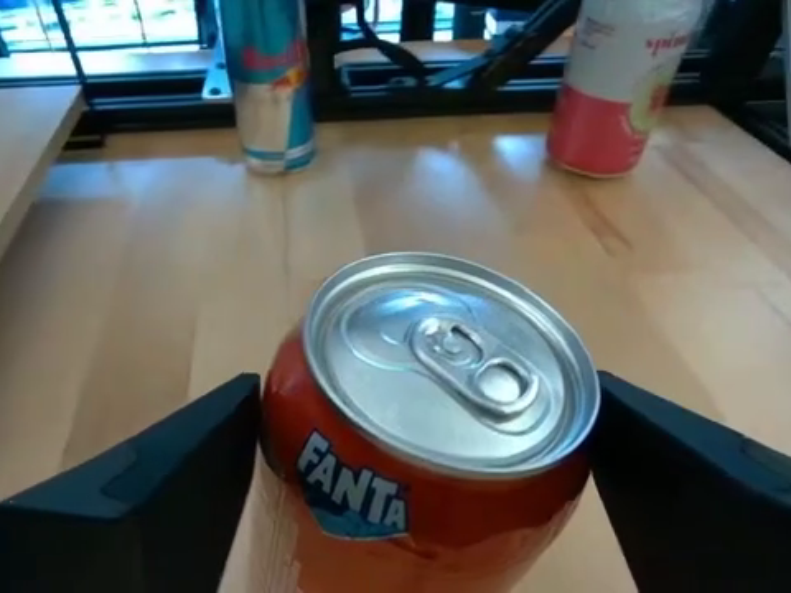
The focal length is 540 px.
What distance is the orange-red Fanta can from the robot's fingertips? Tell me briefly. The orange-red Fanta can sits 0.027 m from the gripper's fingertips.
